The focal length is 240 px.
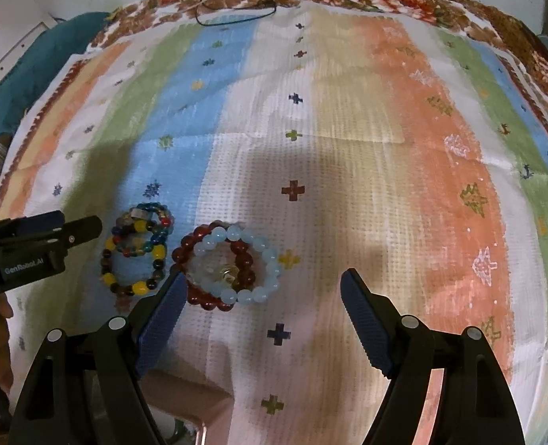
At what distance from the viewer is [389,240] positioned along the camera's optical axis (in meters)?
0.180

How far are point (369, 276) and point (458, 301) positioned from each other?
89 millimetres

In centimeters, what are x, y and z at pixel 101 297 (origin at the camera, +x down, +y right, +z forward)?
(7.4, -16.4, 18.3)

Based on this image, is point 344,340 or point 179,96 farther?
point 179,96

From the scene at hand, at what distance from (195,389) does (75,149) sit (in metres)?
0.363

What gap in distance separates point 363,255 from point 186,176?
174 millimetres

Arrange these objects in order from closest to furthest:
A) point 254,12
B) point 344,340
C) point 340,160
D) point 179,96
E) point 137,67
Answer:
1. point 344,340
2. point 340,160
3. point 179,96
4. point 137,67
5. point 254,12

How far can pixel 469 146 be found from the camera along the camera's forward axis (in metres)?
0.208

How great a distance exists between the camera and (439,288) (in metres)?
0.160

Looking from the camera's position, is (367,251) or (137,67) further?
(137,67)

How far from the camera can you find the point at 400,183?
0.197m

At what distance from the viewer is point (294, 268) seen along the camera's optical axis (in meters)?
0.179

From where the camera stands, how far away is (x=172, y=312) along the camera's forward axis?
0.301 ft

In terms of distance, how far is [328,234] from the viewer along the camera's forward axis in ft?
0.610

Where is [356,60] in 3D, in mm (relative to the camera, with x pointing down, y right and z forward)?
(-229, 120, 278)

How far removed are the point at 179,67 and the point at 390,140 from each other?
330 mm

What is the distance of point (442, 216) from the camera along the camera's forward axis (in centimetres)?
18.2

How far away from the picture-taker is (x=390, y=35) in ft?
1.024

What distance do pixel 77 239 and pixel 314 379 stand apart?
195 mm

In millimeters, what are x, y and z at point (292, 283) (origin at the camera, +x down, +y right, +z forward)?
(45, 13, 175)

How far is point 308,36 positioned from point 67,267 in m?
0.471

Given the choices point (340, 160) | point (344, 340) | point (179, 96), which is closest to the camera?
point (344, 340)

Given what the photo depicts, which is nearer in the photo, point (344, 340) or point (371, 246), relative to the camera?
point (344, 340)
